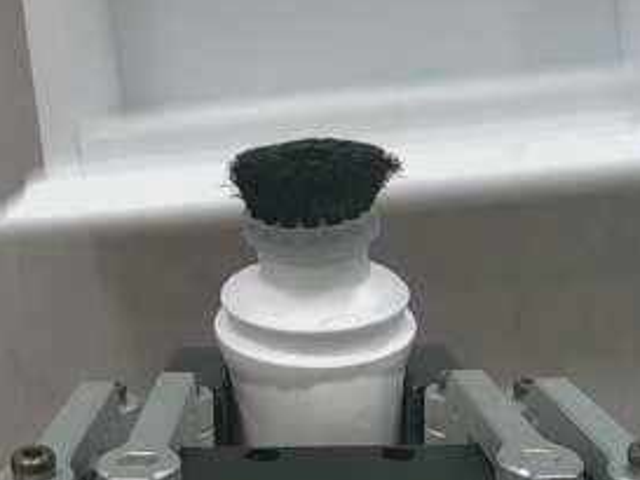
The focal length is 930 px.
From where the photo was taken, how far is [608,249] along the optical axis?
0.51m

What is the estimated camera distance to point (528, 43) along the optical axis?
491 mm

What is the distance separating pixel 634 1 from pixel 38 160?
1.075 feet

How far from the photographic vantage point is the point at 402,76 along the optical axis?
496 millimetres

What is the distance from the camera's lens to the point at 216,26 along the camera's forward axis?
1.623ft

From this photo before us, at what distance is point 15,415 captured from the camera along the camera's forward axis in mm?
553

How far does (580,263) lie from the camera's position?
51.6cm

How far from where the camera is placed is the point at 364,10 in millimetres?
490

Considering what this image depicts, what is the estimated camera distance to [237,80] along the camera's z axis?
50.0cm

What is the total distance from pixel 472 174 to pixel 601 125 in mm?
62

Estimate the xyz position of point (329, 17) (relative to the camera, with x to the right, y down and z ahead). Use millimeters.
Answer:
(4, -120, 492)

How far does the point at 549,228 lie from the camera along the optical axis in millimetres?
513

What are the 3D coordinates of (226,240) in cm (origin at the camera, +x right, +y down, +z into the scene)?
(-5.4, -0.1, 52.6)

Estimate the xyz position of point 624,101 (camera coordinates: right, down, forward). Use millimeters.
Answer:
(128, -59, 395)

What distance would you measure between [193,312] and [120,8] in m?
0.18

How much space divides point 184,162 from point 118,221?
41 mm
